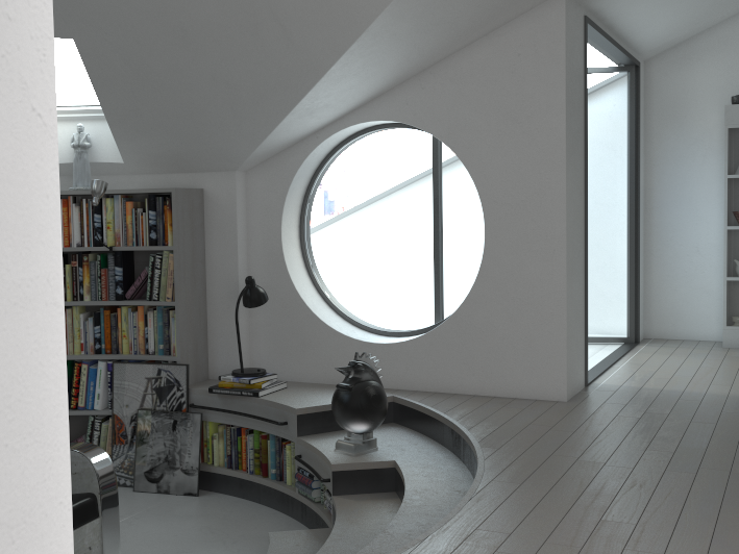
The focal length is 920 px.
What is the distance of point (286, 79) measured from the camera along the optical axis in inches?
210

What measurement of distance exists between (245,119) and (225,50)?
0.64m

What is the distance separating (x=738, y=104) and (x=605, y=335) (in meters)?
22.5

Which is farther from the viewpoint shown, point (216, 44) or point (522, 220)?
point (522, 220)

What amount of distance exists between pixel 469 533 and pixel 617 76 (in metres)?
27.8

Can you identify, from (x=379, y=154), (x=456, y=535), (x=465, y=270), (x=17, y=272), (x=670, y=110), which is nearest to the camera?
(x=17, y=272)

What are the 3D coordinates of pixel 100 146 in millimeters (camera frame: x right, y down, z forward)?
(-1911, -929, 6502)

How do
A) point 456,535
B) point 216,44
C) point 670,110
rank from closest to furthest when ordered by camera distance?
point 456,535 → point 216,44 → point 670,110

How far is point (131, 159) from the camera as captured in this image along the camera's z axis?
6465 mm

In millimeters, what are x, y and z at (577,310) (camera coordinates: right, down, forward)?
(1318, 214, 5898)

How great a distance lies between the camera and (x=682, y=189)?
8.16 metres

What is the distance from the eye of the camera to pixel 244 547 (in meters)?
5.17

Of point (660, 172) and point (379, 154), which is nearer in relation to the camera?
point (660, 172)

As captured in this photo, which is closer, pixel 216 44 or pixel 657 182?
pixel 216 44

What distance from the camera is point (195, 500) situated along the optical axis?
6.03 m

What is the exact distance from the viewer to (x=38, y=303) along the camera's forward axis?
1215 mm

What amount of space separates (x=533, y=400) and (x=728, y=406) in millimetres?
1112

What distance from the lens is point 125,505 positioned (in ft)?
19.5

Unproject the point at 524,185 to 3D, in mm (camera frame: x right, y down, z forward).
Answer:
(945, -556, 5661)

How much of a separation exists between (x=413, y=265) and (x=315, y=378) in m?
20.1

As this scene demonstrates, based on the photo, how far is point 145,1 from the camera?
497 centimetres

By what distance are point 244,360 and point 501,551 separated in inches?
142

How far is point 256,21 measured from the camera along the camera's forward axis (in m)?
4.92
